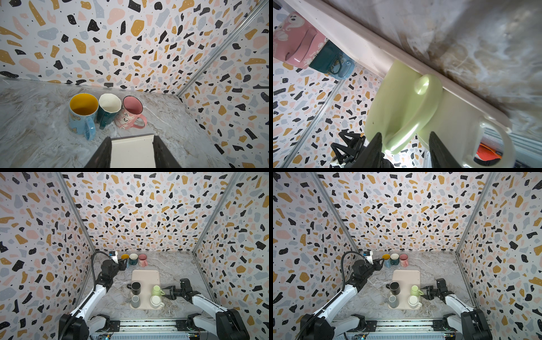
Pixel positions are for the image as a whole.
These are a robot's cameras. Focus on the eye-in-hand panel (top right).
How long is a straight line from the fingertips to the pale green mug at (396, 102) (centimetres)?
About 3.4 centimetres
